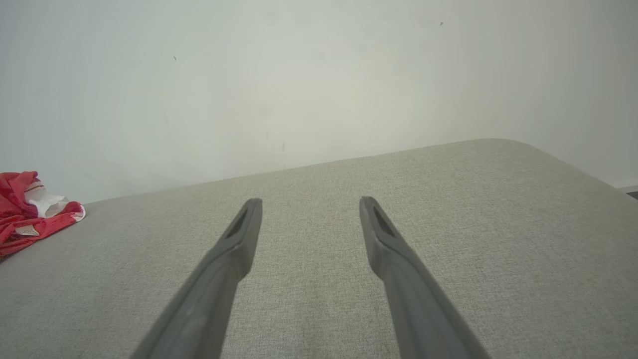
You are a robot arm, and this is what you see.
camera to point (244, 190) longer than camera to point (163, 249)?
Yes
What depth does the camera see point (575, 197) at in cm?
26.4 cm
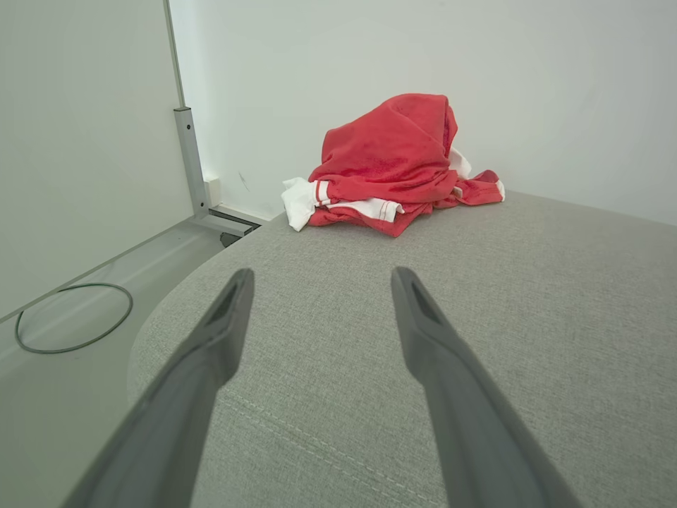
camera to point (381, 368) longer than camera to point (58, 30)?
No
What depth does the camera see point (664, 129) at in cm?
55.9 cm
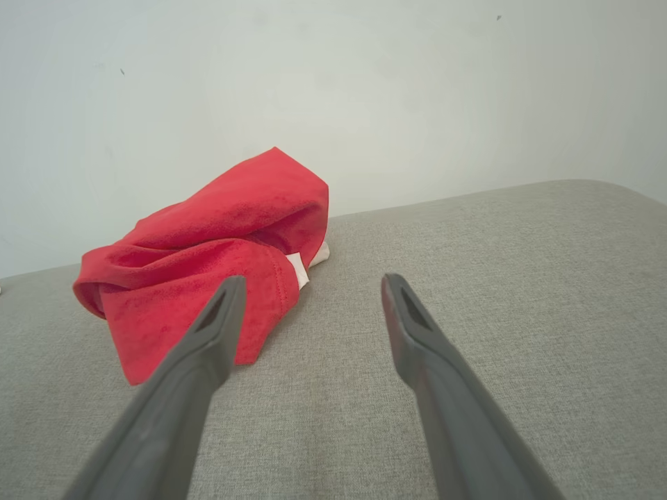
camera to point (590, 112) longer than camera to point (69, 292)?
Yes
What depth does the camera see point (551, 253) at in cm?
29.1 cm
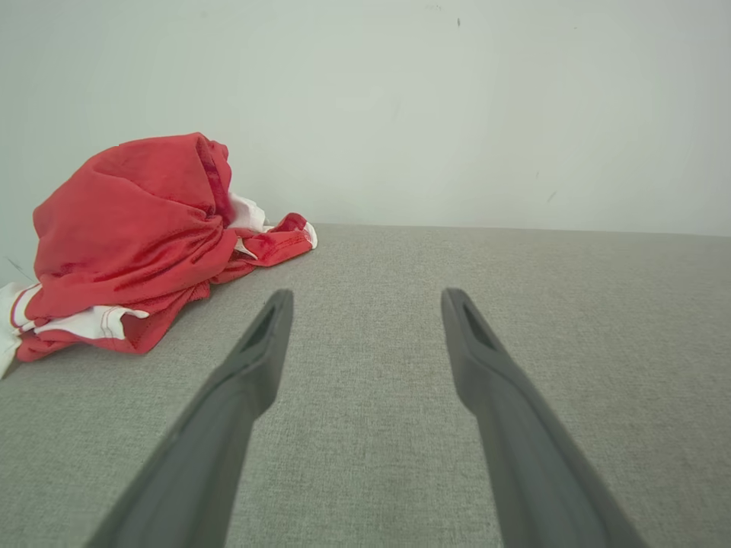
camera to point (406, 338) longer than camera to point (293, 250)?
No
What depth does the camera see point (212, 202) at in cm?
35.6 cm
